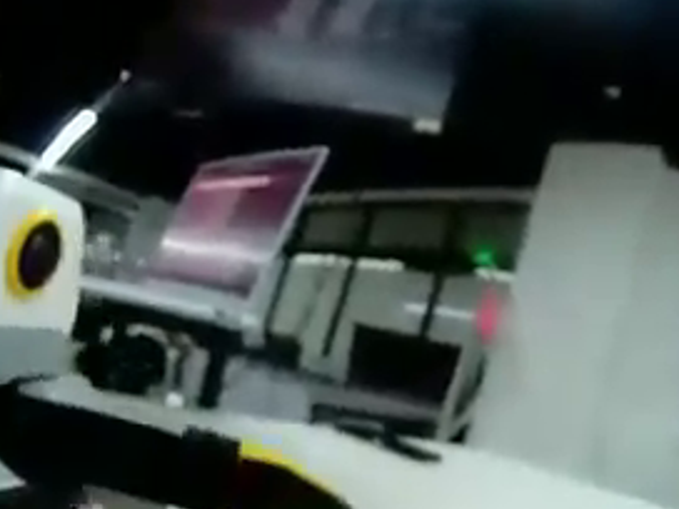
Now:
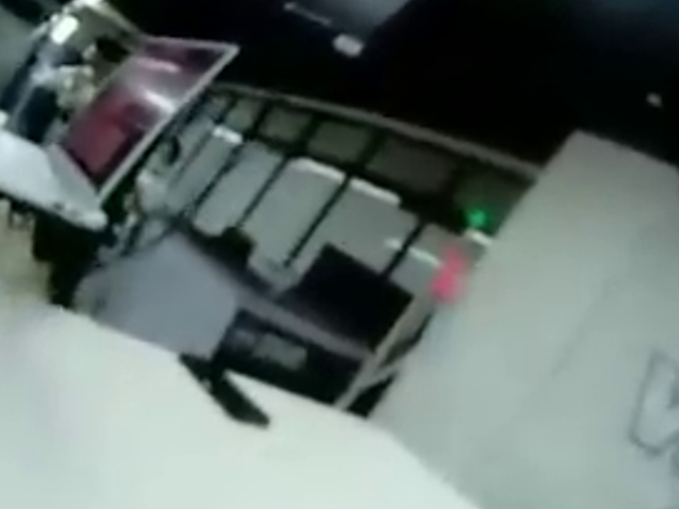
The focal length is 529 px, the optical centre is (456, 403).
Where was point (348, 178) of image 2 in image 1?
[353, 260]
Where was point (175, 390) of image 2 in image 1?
[358, 452]
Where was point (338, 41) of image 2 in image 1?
[417, 124]
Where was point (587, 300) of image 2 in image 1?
[619, 295]
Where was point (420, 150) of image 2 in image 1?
[414, 211]
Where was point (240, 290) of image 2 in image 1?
[310, 387]
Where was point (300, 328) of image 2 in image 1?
[374, 404]
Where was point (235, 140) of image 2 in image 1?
hidden
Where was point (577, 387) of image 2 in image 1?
[638, 377]
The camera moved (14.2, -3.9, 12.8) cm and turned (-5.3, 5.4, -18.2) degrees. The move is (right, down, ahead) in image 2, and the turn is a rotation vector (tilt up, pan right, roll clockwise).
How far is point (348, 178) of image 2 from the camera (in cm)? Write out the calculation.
In image 1: (353, 260)
Lens distortion: too large to triangulate
Depth: about 429.7 cm
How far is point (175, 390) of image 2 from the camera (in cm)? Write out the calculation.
In image 1: (358, 452)
Lens distortion: too large to triangulate
Depth: about 59.2 cm
